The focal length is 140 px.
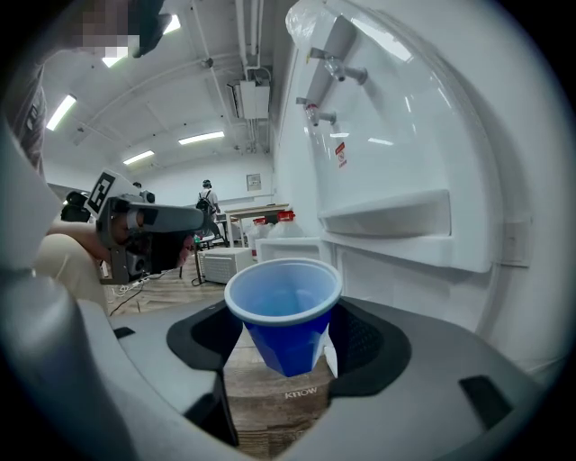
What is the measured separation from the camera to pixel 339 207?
262mm

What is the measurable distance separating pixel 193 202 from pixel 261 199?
2329 mm

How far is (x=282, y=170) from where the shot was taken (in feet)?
8.467

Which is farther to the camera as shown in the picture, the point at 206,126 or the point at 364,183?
the point at 206,126

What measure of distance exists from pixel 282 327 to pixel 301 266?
46 millimetres

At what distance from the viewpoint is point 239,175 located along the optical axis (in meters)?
4.227

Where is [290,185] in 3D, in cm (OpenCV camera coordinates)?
(2.3, -65.0, 203.9)

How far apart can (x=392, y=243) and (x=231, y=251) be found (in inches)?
43.17

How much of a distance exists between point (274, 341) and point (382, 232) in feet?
0.422

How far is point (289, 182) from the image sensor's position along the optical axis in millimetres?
2053

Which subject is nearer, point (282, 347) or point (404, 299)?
point (282, 347)

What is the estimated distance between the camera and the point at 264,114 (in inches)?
96.93

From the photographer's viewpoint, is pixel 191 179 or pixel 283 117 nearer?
pixel 283 117

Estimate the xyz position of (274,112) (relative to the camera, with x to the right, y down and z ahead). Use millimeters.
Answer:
(-332, -2595, 2515)

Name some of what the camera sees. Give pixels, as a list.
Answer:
- cup [283, 311]
- white water dispenser [387, 181]

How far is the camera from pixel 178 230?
13.6 centimetres

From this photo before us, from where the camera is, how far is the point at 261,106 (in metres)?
2.217

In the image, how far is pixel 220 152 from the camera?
4.044 meters
